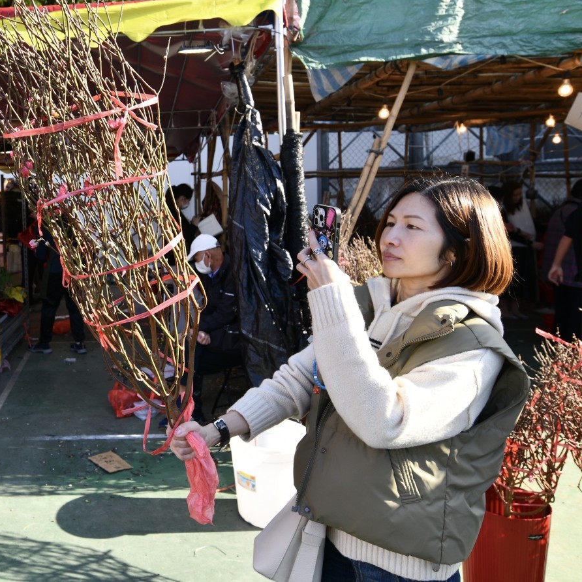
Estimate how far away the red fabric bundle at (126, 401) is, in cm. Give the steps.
Edges: (131, 389), (116, 417)
True size ≈ 24.7 cm
Size in pixels = √((131 − 116)² + (417 − 389)²) = 32 px
Focal length ≈ 630 px
Depth = focal length × true size ÷ size in pixels = 630 × 24.7 ÷ 32 = 486.3 cm
